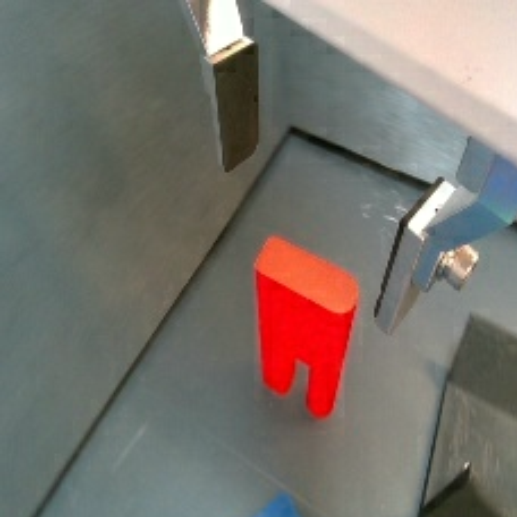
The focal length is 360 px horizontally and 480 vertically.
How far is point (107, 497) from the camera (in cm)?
22.5
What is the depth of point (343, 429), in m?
0.246
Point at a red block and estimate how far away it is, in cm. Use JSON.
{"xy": [307, 304], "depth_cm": 17.5}
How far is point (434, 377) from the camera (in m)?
0.264
